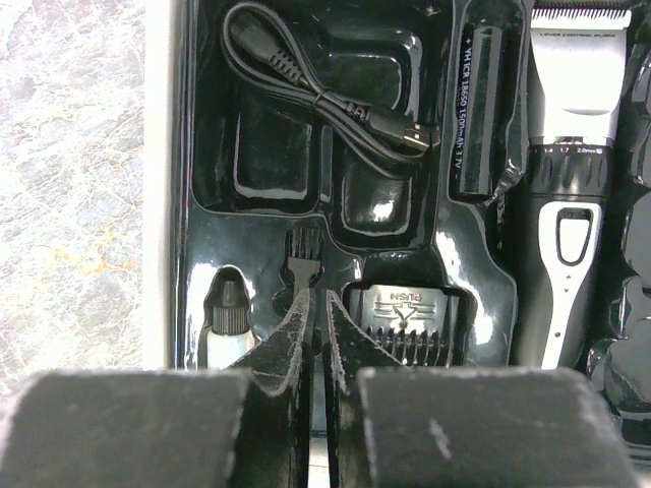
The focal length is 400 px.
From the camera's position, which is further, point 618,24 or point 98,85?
point 98,85

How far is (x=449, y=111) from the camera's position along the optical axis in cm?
15.8

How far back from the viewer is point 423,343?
0.171 meters

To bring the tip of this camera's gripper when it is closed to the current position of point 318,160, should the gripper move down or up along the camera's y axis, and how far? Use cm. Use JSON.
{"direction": "up", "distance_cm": 5.9}

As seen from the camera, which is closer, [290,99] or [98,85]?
[290,99]

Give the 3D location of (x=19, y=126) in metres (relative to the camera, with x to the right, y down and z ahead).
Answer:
(-0.168, -0.066, 0.218)

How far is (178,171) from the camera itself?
0.527ft

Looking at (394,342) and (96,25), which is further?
(96,25)

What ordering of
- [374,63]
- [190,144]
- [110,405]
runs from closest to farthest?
1. [110,405]
2. [190,144]
3. [374,63]

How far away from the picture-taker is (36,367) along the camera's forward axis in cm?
23.2

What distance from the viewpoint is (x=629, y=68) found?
0.535ft

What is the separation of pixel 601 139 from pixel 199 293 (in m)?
0.174

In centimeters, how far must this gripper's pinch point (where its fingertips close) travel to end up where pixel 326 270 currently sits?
2.1

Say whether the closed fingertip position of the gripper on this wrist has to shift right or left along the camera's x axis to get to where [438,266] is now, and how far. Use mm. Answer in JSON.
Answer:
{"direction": "right", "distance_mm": 50}

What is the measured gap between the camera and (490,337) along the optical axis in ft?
0.539

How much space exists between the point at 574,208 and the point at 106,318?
0.796 feet

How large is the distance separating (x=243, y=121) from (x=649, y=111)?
0.578 ft

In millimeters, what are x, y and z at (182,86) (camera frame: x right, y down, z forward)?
(-57, -64, 159)

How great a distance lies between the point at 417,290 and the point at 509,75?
0.307ft

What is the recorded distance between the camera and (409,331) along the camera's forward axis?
0.171m

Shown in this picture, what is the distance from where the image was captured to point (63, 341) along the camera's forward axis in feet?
0.752

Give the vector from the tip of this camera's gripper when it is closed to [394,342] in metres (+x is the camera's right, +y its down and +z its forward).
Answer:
(0.032, 0.021, 0.022)

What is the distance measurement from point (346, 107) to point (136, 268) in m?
0.145

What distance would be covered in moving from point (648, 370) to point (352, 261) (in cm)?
13.8

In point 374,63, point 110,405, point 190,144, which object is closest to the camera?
point 110,405

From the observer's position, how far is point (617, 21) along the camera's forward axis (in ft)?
0.535

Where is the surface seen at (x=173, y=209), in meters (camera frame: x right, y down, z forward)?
(-0.061, -0.014, 0.162)
